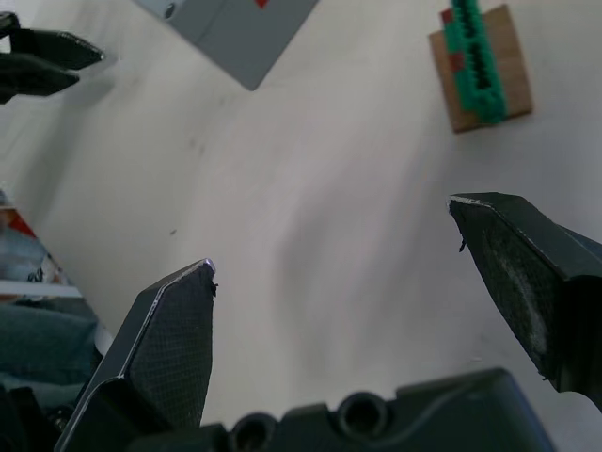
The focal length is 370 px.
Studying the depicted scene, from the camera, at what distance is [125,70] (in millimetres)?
245

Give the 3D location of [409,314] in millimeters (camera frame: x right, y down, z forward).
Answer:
(36, 30, 123)

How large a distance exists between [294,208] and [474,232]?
0.266ft

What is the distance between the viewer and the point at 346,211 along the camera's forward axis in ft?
0.48

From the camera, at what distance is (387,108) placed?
0.503ft

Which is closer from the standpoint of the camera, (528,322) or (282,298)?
(528,322)

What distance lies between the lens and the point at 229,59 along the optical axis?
0.17 m

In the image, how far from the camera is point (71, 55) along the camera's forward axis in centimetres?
26.0

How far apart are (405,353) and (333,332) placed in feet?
0.09

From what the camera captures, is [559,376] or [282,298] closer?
[559,376]

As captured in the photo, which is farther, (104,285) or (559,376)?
(104,285)

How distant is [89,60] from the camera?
0.26 metres

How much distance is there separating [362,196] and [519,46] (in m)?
0.08

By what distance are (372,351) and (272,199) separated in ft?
0.25

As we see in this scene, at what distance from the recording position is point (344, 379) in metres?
0.13

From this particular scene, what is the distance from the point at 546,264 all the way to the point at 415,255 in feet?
0.22

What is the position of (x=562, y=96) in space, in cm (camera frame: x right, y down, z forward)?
(8.8, -4.3, 12.2)

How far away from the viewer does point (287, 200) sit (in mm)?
160

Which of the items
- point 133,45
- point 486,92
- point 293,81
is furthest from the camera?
point 133,45

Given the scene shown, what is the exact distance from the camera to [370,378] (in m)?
0.12

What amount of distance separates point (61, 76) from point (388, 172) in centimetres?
24.0

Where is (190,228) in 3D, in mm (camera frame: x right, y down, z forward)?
(-53, 2, 177)

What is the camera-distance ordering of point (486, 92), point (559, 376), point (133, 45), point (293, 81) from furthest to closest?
point (133, 45), point (293, 81), point (486, 92), point (559, 376)
